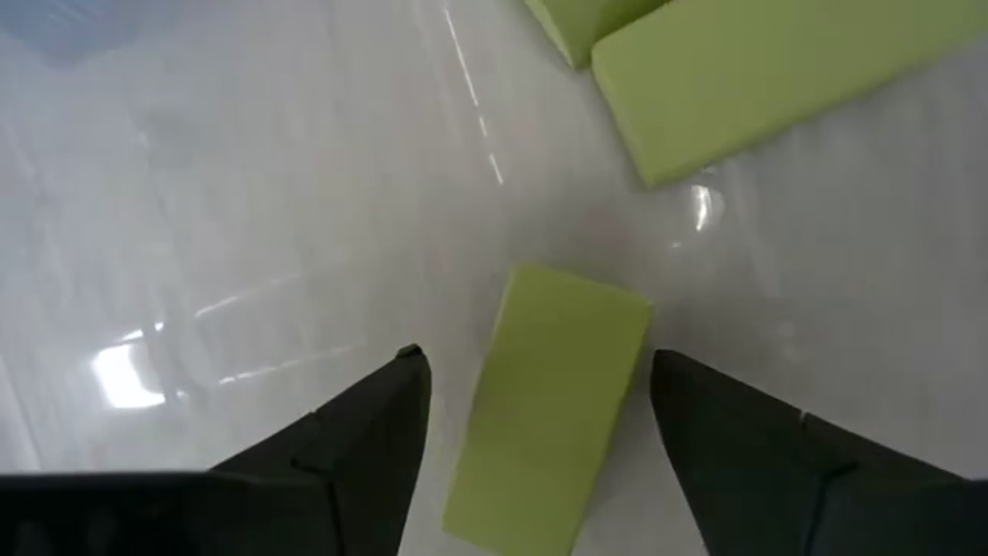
1. Gripper pointing at the light green block near (588, 28) with under 0.03m of offset from its axis? True or false?
False
2. Forward gap along the approach axis between gripper tips and the light green block near (588, 28), in m? Tell me briefly.
0.011m along the approach axis.
